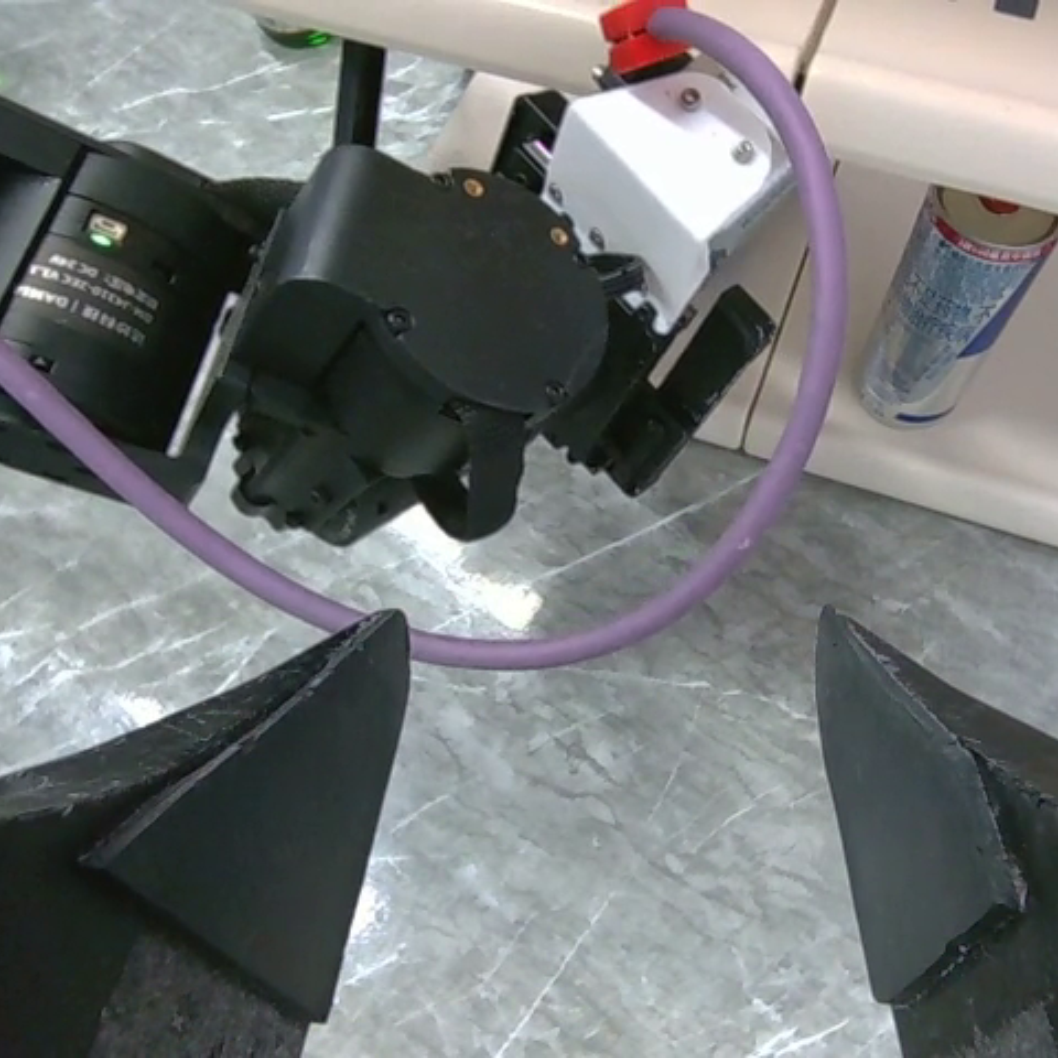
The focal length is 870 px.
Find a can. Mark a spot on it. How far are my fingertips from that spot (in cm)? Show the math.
Where the fingertips would meet: at (607, 632), depth ≈ 14.9 cm
Can: at (977, 252), depth ≈ 32.0 cm
Forward = object depth - fingertip depth = 32.0 - 14.9 = 17.1 cm
Right of the fingertips ≈ 13.1 cm
Down from the fingertips ≈ -11.9 cm
Distance = √(forward² + right² + down²) = √(17.1² + 13.1² + (-11.9)²) = 24.6 cm
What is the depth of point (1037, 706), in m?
0.40
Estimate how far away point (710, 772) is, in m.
0.40
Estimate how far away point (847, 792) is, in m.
0.12
